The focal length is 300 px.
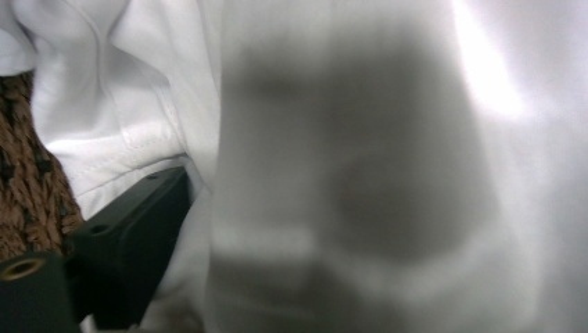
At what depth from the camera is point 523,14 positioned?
72mm

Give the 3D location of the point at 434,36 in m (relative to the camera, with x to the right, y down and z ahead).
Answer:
(0.034, -0.031, 0.072)

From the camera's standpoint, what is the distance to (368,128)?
0.074m

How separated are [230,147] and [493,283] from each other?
7.5cm

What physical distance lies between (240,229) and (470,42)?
0.073 m

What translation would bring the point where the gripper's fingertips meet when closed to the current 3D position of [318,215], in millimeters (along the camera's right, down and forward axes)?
(-4, 5, -37)

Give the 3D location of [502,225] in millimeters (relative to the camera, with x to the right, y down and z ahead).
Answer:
(53, 15, 76)

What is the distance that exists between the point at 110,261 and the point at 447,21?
0.093 metres

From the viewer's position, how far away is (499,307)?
2.97 inches

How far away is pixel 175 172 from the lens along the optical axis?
80 millimetres

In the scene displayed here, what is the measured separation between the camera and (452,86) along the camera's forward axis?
0.073m

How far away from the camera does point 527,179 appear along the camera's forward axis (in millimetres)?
75

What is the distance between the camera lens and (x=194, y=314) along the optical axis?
0.079 metres

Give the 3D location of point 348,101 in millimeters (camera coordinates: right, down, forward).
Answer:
(14, -16, 75)

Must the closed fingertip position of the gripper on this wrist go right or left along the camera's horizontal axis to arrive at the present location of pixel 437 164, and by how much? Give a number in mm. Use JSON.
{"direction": "right", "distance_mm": 26}

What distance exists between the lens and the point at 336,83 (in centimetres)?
7.5

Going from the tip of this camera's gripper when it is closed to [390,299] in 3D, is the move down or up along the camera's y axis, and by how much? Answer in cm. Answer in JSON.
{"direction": "down", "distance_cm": 2.6}

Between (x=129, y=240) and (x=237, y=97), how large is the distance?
0.041m

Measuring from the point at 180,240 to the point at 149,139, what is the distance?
1.10 inches

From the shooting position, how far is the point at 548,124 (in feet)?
0.244

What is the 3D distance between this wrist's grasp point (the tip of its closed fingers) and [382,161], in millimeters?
42

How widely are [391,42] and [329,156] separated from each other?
0.103ft
